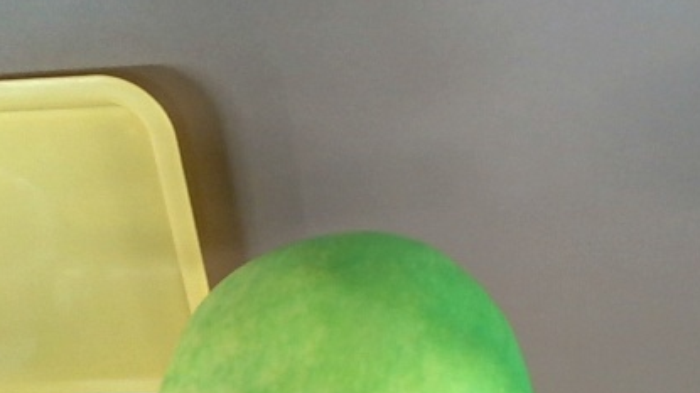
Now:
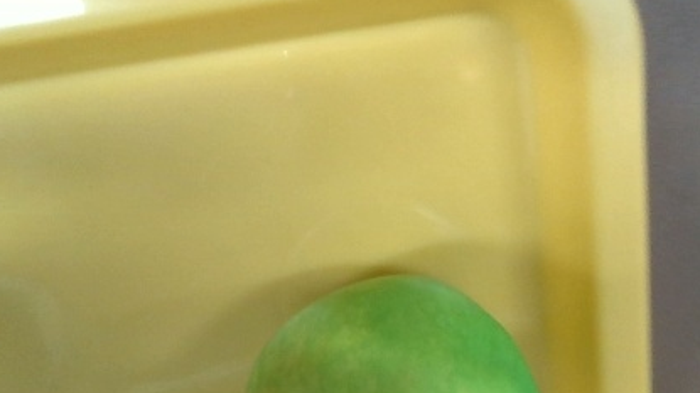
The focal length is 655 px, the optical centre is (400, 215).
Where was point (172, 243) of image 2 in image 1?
[0, 194]
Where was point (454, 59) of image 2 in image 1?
[120, 125]
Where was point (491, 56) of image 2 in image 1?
[137, 125]
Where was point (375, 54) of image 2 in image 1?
[84, 119]
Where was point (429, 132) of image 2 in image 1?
[113, 156]
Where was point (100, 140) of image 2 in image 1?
out of view
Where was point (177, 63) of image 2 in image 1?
out of view
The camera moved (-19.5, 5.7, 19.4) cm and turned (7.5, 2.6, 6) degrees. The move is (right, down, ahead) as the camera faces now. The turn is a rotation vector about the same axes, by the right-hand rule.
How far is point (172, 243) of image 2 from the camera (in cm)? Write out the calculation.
Match in image 1: (0, 194)
Lens distortion: small
With the camera's turn undone = (0, 194) rotated by (-7.5, -2.6, -6) degrees = (-41, 326)
Disparity in x = -41 - 172 = -213 px
Pixels from centre = -41 - 400 = -441 px
Depth = (focal length · move right - pixels from centre · move ahead) / disparity = (655 · (-19.5) - (-441) · 19.4) / (-213) = (-12772.5 - (-8555.4)) / (-213) = -4217.1 / (-213) = 19.8 cm
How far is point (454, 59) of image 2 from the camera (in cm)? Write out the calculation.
Match in image 1: (120, 125)
Lens distortion: small
With the camera's turn undone = (120, 125) rotated by (-7.5, -2.6, -6) degrees = (83, 242)
Disparity in x = 83 - 454 = -371 px
Pixels from centre = 83 - 400 = -317 px
Depth = (focal length · move right - pixels from centre · move ahead) / disparity = (655 · (-19.5) - (-317) · 19.4) / (-371) = (-12772.5 - (-6149.8)) / (-371) = -6622.7 / (-371) = 17.9 cm
